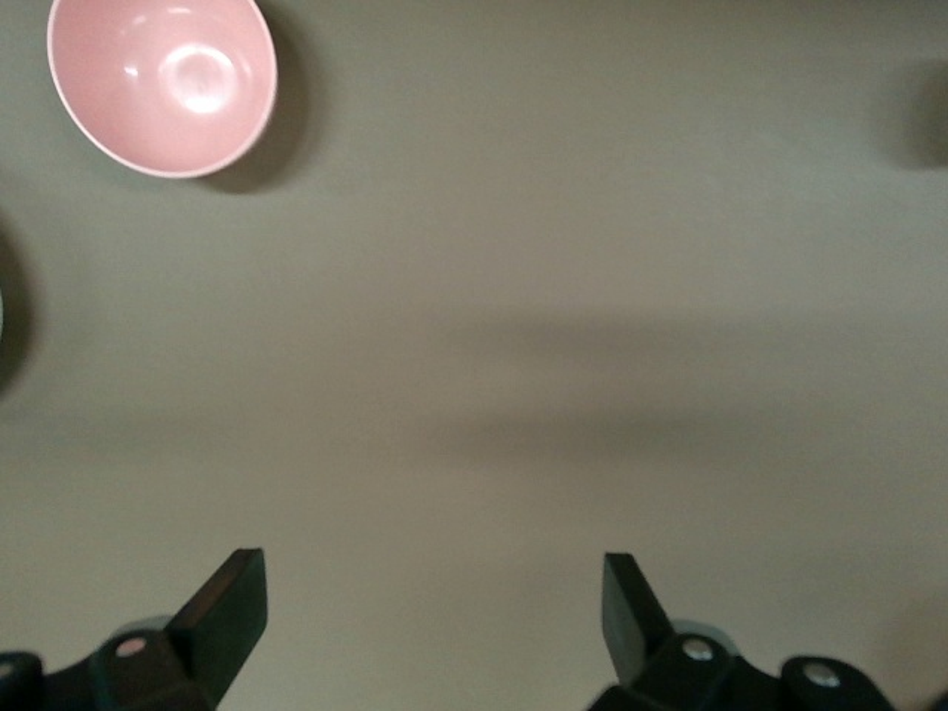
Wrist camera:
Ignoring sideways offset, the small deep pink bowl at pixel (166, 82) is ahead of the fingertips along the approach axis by twenty-six centimetres.
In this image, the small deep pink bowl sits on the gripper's left.
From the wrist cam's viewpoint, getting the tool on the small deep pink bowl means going up.
